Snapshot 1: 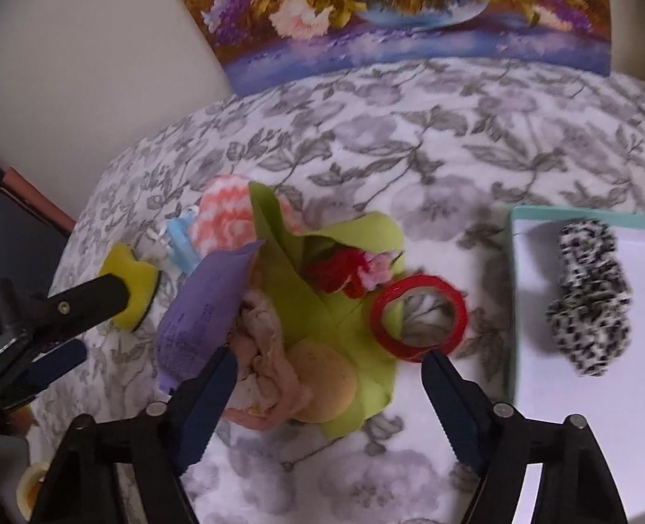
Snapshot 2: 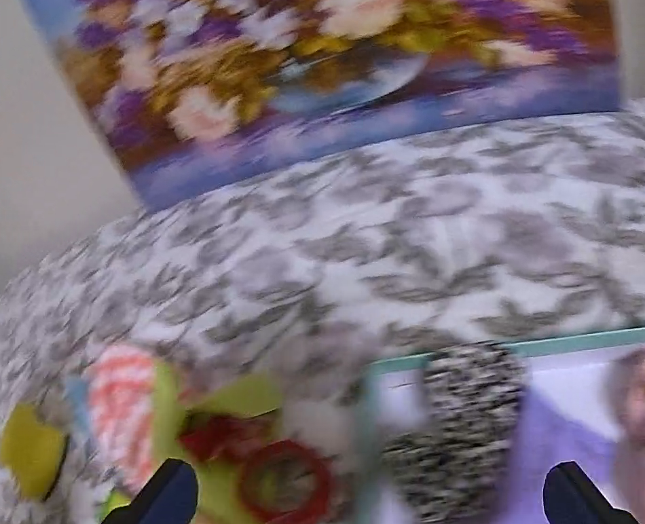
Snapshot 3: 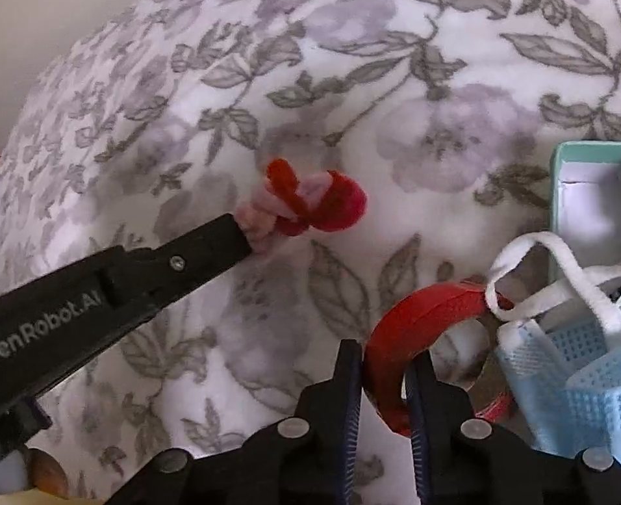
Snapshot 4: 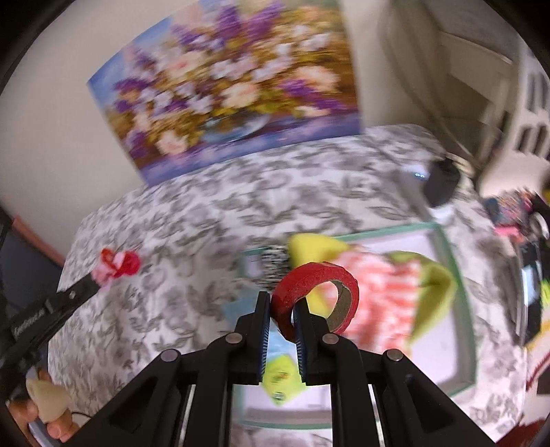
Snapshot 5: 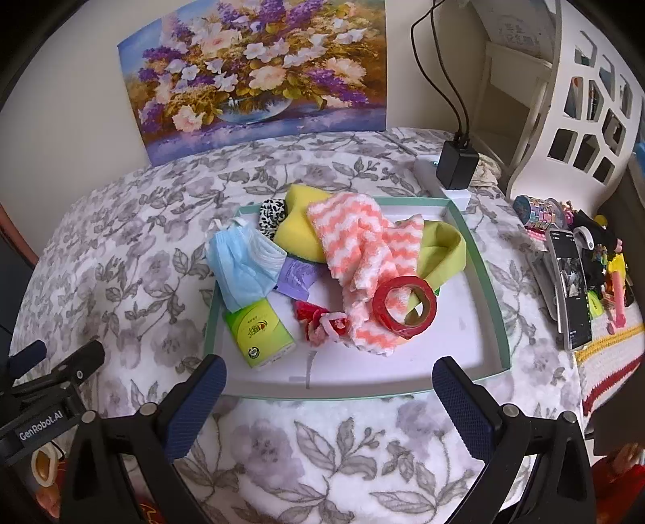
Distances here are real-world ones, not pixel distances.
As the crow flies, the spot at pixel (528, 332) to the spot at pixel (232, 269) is 34 centimeters.
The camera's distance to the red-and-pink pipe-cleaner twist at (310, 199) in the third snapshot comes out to 15 centimeters.
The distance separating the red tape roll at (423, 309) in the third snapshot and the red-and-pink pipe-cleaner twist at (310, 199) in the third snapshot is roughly 6 centimeters.
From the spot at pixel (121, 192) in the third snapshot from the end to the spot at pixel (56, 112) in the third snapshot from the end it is 30 centimeters.
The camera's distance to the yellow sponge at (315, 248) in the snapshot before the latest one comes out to 24 centimeters.
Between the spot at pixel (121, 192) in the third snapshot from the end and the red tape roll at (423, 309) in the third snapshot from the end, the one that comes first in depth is the red tape roll at (423, 309) in the third snapshot from the end.
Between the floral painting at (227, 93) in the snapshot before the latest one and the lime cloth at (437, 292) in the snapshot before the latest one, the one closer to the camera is the lime cloth.
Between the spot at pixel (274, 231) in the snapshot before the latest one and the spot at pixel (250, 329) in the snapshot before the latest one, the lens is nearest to the spot at pixel (250, 329) in the snapshot before the latest one.
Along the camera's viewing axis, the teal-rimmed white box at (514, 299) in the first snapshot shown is 13 centimeters out.
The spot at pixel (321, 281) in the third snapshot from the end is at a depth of 18 centimeters.
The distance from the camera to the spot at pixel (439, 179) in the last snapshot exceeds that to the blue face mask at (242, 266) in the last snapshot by 9 centimeters.
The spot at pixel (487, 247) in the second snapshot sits 29 centimeters from the camera.
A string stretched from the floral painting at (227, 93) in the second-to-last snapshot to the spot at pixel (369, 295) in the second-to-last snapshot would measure 44 centimeters.
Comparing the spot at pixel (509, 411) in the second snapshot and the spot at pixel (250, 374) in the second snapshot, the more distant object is the spot at pixel (250, 374) in the second snapshot.
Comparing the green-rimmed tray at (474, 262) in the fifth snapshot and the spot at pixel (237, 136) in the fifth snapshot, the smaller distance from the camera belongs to the green-rimmed tray at (474, 262) in the fifth snapshot.
